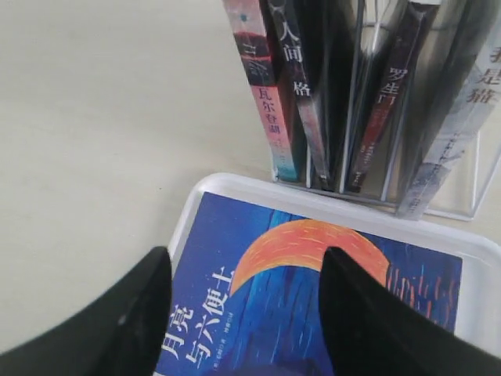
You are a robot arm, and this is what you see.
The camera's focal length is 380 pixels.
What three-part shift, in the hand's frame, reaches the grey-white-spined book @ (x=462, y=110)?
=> Roughly 0.100 meters right, 0.036 meters up and 0.077 meters forward.
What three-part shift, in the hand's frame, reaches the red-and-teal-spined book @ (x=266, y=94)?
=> Roughly 0.012 meters right, 0.035 meters up and 0.128 meters forward.
